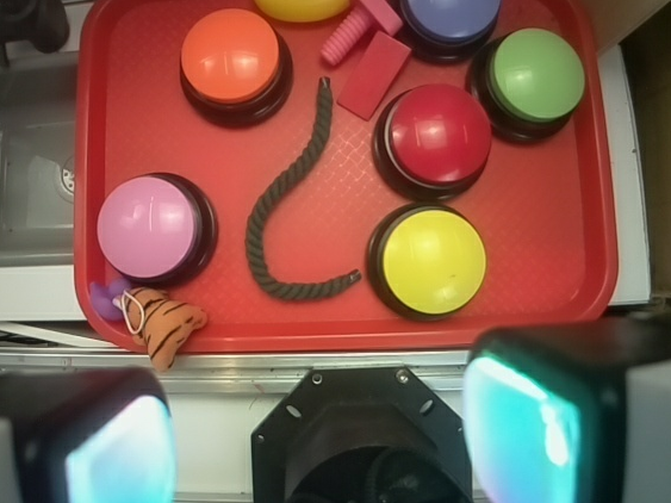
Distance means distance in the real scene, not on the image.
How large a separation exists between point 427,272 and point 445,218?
0.125 ft

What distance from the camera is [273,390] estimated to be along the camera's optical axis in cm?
28.0

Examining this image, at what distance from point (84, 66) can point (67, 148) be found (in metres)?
0.065

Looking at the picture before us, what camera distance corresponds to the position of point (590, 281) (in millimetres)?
298

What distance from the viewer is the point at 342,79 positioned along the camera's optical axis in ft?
0.990

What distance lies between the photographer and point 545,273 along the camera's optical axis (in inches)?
11.83

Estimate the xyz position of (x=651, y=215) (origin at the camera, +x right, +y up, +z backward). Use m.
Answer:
(0.258, 0.030, -0.309)

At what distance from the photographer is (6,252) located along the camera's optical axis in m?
0.281

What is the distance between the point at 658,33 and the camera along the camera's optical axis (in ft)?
0.953

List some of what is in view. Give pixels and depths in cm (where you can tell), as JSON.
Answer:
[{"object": "green button", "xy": [538, 74], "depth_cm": 27.0}, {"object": "rope", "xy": [256, 228]}, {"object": "red tray", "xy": [103, 103], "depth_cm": 29.1}]

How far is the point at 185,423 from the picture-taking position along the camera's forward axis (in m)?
0.276

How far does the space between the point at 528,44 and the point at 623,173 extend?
0.442 ft

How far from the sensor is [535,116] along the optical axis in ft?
0.894

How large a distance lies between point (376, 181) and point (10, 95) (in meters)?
0.306

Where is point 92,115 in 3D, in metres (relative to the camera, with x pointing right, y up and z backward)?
(-0.185, 0.104, -0.284)
